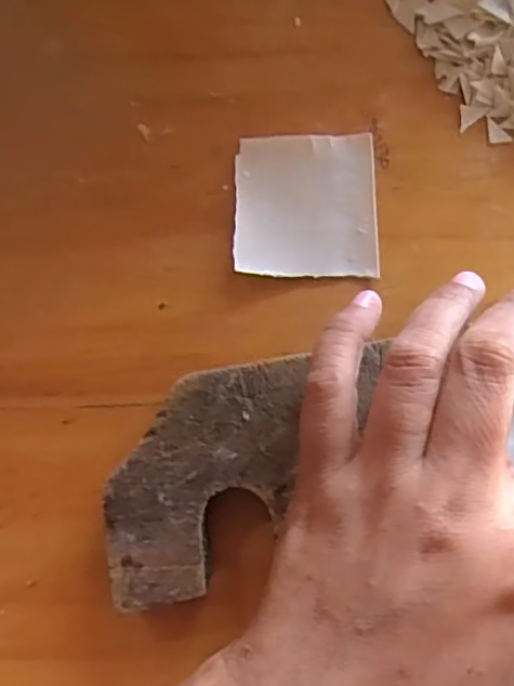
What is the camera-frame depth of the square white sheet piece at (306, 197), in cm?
23.3
